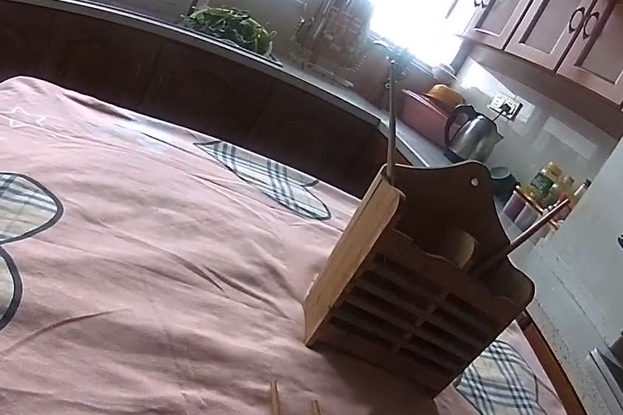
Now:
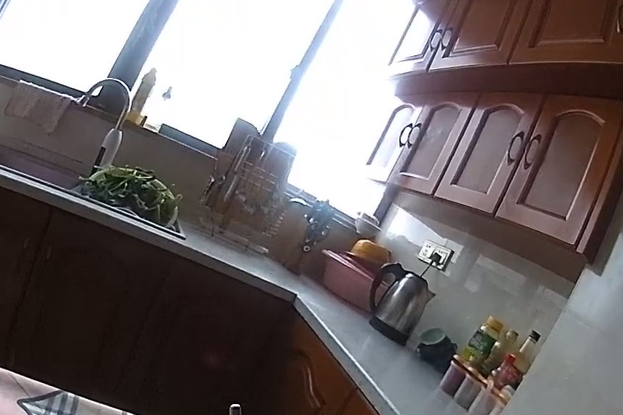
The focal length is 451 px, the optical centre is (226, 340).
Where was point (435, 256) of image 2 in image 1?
[505, 106]
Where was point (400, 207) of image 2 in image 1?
[474, 60]
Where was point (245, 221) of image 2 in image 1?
[332, 58]
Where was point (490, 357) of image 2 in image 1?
[548, 195]
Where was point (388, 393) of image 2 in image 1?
hidden
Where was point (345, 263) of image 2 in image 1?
[422, 101]
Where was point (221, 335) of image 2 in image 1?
[314, 150]
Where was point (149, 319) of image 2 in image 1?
[250, 133]
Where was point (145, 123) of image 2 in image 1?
out of view
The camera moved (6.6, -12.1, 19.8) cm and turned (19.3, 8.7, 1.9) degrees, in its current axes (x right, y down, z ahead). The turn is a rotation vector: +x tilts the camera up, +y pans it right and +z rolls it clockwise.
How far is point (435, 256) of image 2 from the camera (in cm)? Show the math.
In image 1: (505, 106)
Lens distortion: too large to triangulate
Depth ≈ 157.4 cm
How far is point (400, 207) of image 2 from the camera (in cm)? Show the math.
In image 1: (474, 60)
Lens distortion: too large to triangulate
Depth ≈ 190.4 cm
